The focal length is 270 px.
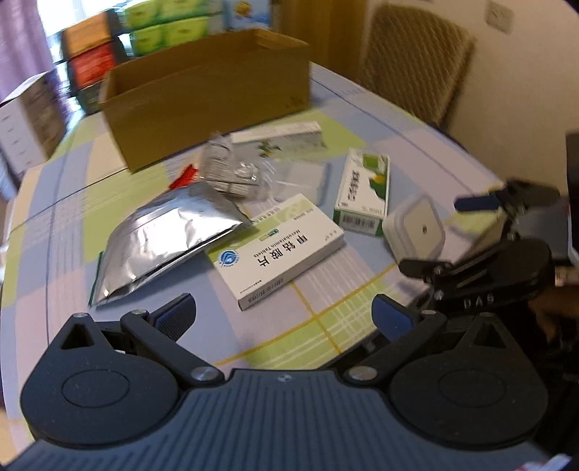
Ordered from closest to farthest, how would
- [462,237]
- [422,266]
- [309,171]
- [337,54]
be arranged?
[422,266] → [462,237] → [309,171] → [337,54]

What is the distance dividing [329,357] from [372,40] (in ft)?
3.542

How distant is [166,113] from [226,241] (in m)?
0.224

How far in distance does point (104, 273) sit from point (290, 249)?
193 mm

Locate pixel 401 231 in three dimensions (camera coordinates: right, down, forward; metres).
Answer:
(0.106, 0.001, 0.229)

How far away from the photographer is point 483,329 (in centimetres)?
7.2

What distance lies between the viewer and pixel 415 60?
72.0 centimetres

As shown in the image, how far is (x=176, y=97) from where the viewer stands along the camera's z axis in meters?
0.324

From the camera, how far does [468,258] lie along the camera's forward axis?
0.153m

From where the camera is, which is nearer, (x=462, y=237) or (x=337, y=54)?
(x=462, y=237)

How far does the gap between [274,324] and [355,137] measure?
1.058ft

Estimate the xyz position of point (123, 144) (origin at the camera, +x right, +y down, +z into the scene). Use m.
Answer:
(-0.234, -0.124, 0.329)

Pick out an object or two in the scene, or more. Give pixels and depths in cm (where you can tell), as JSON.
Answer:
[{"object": "green-and-white box", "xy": [363, 191], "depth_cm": 28.6}, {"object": "white tablet box", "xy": [280, 248], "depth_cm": 24.8}, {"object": "silver foil pouch", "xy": [163, 235], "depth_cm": 23.8}, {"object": "long white box", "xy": [282, 140], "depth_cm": 35.7}, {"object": "square white night light", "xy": [416, 228], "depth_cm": 23.5}, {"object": "crumpled clear packet", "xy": [228, 166]}]

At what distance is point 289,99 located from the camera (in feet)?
1.400

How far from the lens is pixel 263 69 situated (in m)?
0.360

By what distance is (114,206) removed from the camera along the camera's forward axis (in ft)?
1.077

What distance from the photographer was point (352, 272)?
25.8 centimetres

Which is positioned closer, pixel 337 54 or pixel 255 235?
pixel 255 235
